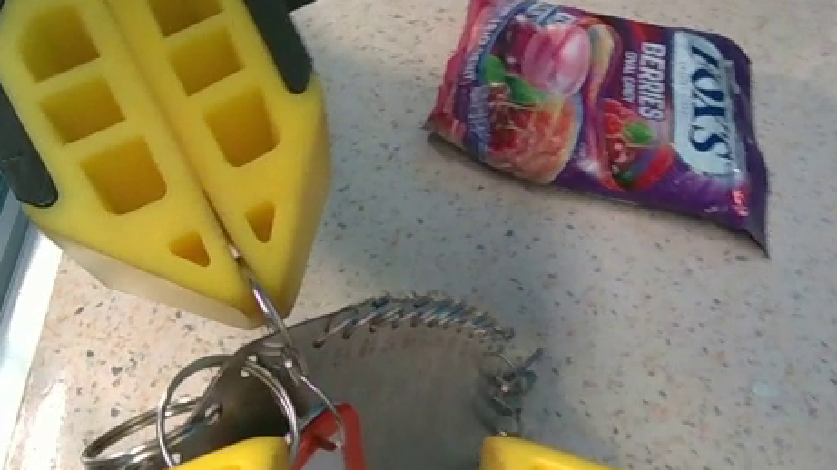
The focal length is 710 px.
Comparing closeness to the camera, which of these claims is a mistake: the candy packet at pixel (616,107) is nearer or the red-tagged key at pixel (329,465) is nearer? the candy packet is nearer
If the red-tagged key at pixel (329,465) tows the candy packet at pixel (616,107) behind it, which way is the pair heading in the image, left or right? left
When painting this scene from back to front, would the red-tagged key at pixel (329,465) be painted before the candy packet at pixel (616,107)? no
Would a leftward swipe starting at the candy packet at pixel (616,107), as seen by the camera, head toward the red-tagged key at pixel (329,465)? yes
